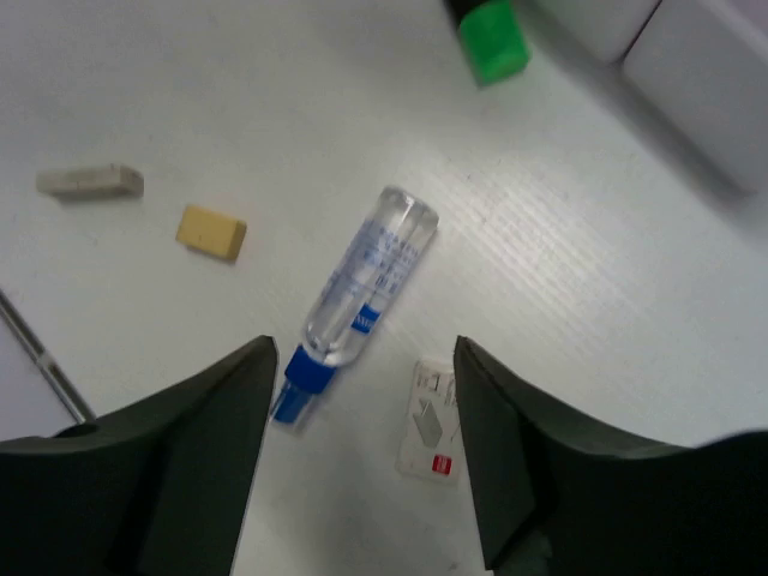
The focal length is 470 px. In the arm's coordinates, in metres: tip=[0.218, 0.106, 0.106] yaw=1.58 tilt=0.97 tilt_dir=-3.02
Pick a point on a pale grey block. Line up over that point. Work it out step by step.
Pale grey block: pixel (697, 60)
Spot straight below the gripper: (402, 340)
Gap right in the image ≈ 0.125 m
Gap up in the image ≈ 0.114 m
Image right, in the arm's axes = (cos(yaw), sin(yaw)) = (cos(1.58), sin(1.58)) = (-0.009, 1.000)
Image up, in the arm's axes = (-sin(yaw), cos(yaw)) = (-1.000, -0.009)
Move = gap right × image right + gap up × image up = 0.125 × (-0.009, 1.000) + 0.114 × (-1.000, -0.009) = (-0.115, 0.124) m
Goal = tip + move = (0.218, 0.106) + (-0.115, 0.124) = (0.103, 0.230) m
Length of the move = √((-0.115)² + 0.124²) = 0.169 m
Lined up to begin with (within 0.02 m)? 0.169 ≥ 0.02, so no
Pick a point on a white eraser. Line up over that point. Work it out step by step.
White eraser: pixel (105, 180)
Spot straight below the gripper: (402, 340)
Gap right in the image ≈ -0.162 m
Gap up in the image ≈ 0.086 m
Image right, in the arm's axes = (cos(yaw), sin(yaw)) = (cos(1.58), sin(1.58)) = (-0.009, 1.000)
Image up, in the arm's axes = (-sin(yaw), cos(yaw)) = (-1.000, -0.009)
Move = gap right × image right + gap up × image up = -0.162 × (-0.009, 1.000) + 0.086 × (-1.000, -0.009) = (-0.085, -0.163) m
Goal = tip + move = (0.218, 0.106) + (-0.085, -0.163) = (0.133, -0.057) m
Length of the move = √((-0.085)² + (-0.163)²) = 0.184 m
Lined up to begin with (within 0.02 m)? 0.184 ≥ 0.02, so no
